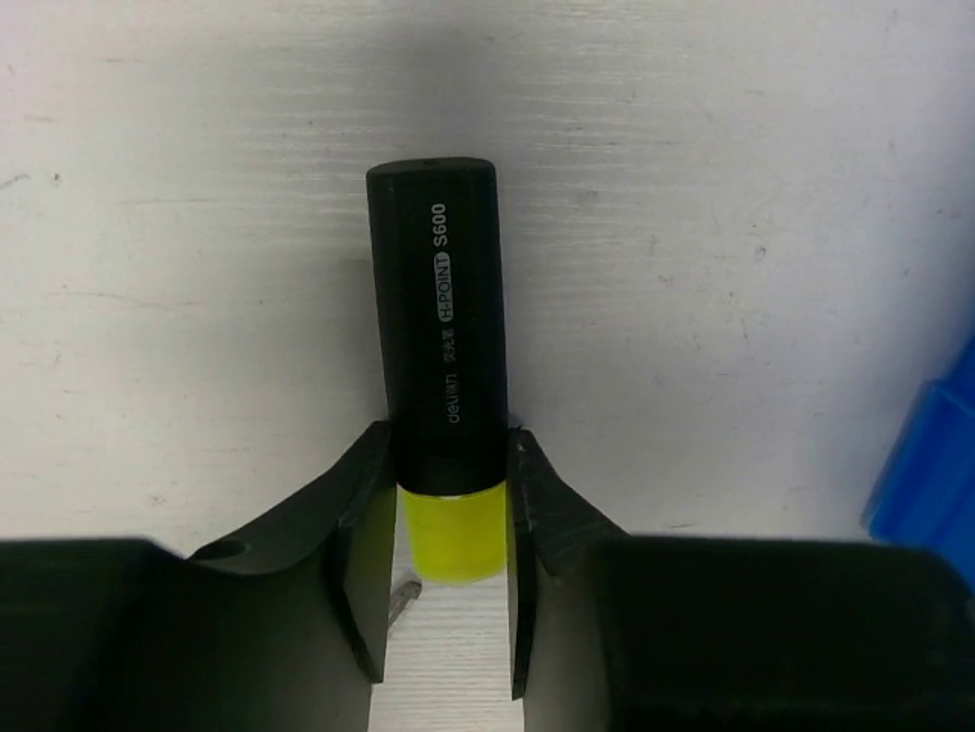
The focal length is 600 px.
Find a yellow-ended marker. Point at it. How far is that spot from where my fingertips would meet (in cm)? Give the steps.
Where the fingertips would meet: pixel (454, 439), depth ≈ 14.9 cm
Yellow-ended marker: pixel (431, 206), depth ≈ 11.1 cm
Ahead = object depth - fingertip depth = 11.1 - 14.9 = -3.8 cm
Right of the fingertips ≈ -0.3 cm
Down from the fingertips ≈ -4.7 cm
Distance = √(ahead² + right² + down²) = √((-3.8)² + (-0.3)² + (-4.7)²) = 6.1 cm
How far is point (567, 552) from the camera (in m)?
0.07
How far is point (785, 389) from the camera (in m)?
0.15
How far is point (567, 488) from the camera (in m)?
0.10
